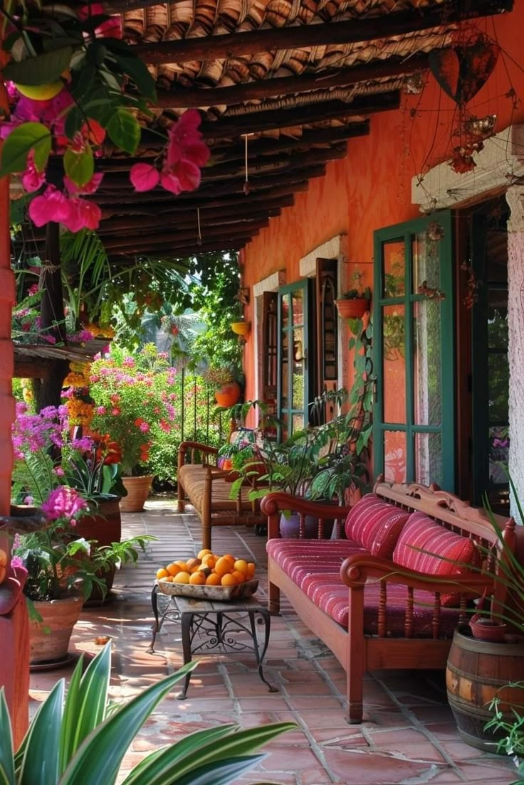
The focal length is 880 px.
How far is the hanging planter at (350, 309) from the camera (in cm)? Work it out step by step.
Edge pixels: (336, 309), (369, 307)
True span ≈ 22.6 cm
Span in the image = √((369 - 336)² + (309 - 307)²) = 33 px
Distance from the camera = focal length × true span / span in the image = 880 × 22.6 / 33 = 602.7 cm
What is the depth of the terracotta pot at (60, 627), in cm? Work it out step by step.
Edge pixels: (56, 599), (56, 660)
True span ≈ 29.2 cm
Span in the image = 660 - 599 = 61 px
Distance from the camera = focal length × true span / span in the image = 880 × 29.2 / 61 = 421.2 cm
